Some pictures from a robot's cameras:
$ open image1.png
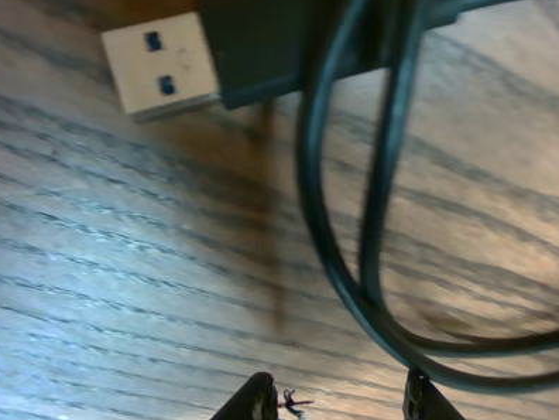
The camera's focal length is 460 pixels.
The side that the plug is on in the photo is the left.
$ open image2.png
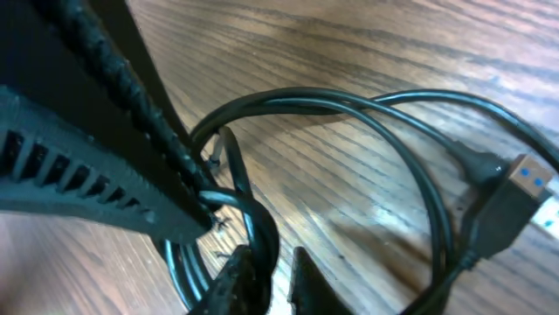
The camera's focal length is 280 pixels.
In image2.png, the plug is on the right.
